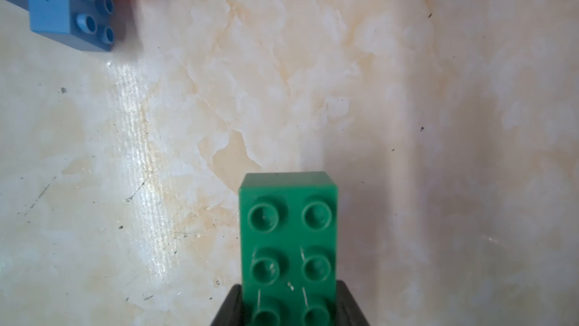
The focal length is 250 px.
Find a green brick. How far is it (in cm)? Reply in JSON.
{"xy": [287, 202], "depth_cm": 8.1}
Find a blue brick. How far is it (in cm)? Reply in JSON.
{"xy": [71, 9], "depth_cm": 12.2}
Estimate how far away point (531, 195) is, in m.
0.19
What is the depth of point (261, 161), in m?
0.17
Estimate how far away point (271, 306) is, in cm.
8.1
